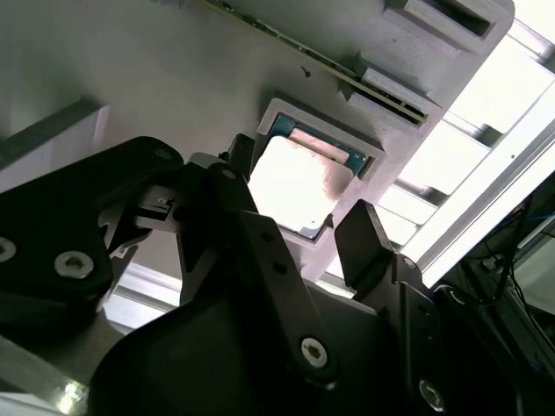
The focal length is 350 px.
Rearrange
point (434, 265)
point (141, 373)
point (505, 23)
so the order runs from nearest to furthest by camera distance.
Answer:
point (141, 373) → point (505, 23) → point (434, 265)

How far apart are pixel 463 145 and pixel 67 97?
0.19m

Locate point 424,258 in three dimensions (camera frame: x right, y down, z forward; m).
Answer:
(0.090, 0.031, 0.213)

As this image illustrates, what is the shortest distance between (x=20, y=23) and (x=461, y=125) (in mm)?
204

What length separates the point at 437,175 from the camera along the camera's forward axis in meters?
0.18

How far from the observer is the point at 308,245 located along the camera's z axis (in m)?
0.19

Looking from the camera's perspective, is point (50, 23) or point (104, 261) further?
point (50, 23)

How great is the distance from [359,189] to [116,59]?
0.427ft

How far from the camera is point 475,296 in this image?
95.6 centimetres

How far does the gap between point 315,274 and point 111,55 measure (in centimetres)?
15.8

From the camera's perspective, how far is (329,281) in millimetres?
229

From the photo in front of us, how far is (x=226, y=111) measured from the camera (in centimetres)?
16.3

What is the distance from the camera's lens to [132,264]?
0.23 m

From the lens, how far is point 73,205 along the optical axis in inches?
3.08

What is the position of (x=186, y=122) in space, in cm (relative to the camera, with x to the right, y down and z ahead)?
(-4.4, -4.1, 16.6)

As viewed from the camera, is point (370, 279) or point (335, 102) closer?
point (370, 279)

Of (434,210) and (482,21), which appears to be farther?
(434,210)

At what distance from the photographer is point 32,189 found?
7.8cm

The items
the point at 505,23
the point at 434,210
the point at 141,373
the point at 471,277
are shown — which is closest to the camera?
the point at 141,373

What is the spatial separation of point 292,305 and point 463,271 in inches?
44.95

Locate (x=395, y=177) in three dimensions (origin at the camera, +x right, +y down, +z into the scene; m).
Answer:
(0.060, -0.015, 0.176)

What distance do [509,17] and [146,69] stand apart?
0.14 meters

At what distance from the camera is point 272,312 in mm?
71
